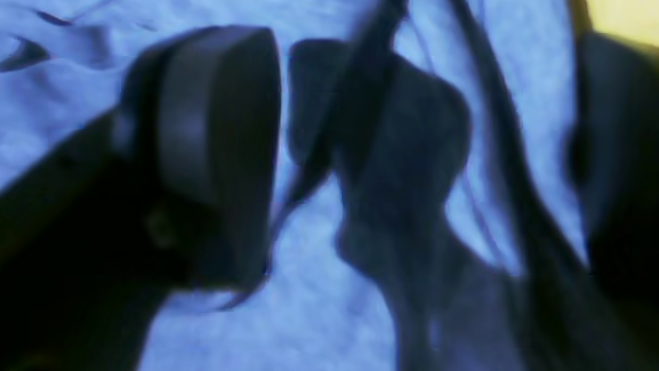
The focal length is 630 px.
Range to the spot at pixel (545, 150) (inches)? A rough figure will do. Answer in JSON.
Answer:
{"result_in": 4}
Check: the spot at pixel (294, 11) nearer than 9.8 inches to camera? Answer in JSON.
Answer:
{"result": true}
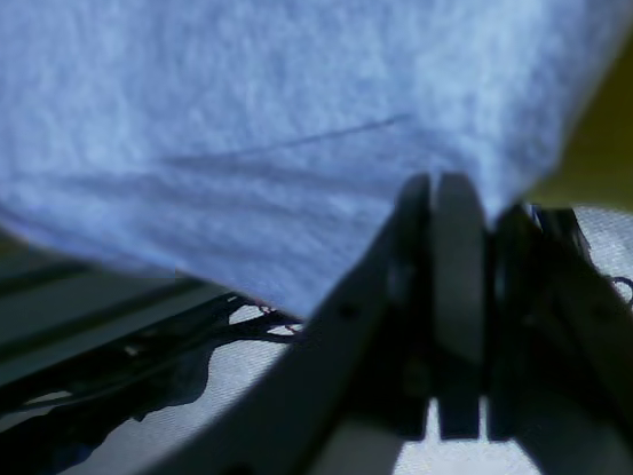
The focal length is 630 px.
Range to the spot at pixel (441, 210) (inches)? A rough figure will do. Answer in JSON.
Answer:
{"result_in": 4}
Check: the spot at pixel (404, 235) nearer than 2 inches to camera? Answer in JSON.
Answer:
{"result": false}
